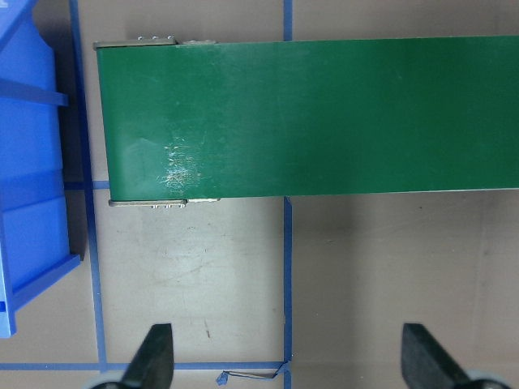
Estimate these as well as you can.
the blue bin at x=36, y=258 camera range - 39.0 cm
the blue bin at x=36, y=258 L-R distance from jaws - 24.7 cm left
